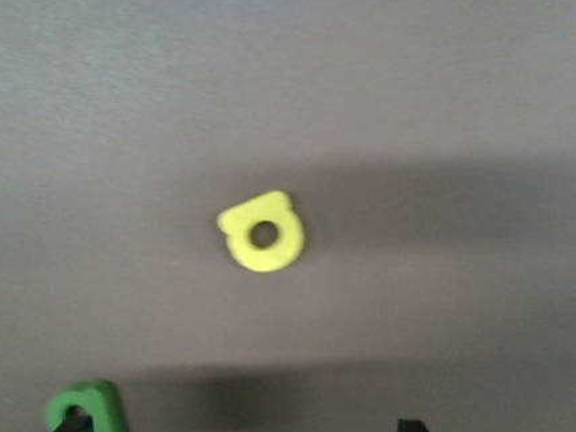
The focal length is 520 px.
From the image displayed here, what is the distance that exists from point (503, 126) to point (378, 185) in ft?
0.15

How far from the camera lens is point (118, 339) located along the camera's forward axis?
7.51 inches

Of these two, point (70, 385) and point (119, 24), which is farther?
point (70, 385)

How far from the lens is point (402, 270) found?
0.606 feet

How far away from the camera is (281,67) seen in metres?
0.17

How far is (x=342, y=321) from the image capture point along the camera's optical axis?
188 mm

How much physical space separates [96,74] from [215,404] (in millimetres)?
127

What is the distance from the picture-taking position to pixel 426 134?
177mm

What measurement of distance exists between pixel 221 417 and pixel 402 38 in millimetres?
152

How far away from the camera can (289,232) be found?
0.18 metres

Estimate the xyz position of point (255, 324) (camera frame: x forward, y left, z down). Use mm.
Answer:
(189, 12, 40)

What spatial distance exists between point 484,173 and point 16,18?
16.5 cm

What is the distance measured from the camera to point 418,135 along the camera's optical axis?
0.18 meters

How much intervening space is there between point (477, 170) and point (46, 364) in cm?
17.4

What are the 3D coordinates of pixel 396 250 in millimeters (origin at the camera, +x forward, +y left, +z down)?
(184, -38, 12)

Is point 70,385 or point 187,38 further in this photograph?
point 70,385

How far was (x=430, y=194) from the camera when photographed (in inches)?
7.09

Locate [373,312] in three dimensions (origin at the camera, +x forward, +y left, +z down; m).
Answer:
(0.187, -0.031, 0.035)

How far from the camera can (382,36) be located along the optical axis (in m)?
0.17

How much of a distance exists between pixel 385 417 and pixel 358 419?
0.01m
